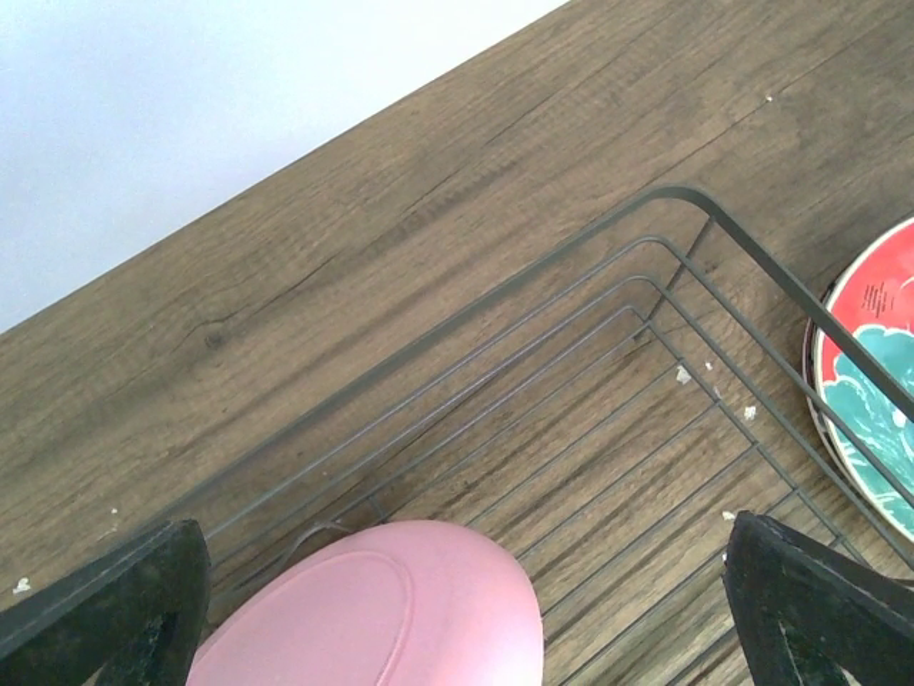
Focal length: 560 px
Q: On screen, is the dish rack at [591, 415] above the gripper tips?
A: yes
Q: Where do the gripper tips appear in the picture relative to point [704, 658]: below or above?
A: above
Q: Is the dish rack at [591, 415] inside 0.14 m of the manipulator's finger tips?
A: no
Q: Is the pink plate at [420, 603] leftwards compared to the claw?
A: yes
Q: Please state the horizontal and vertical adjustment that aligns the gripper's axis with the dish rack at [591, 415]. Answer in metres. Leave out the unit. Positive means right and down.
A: 0.078, 0.109
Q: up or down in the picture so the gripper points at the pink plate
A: down
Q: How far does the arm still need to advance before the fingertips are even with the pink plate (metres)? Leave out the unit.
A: 0.070
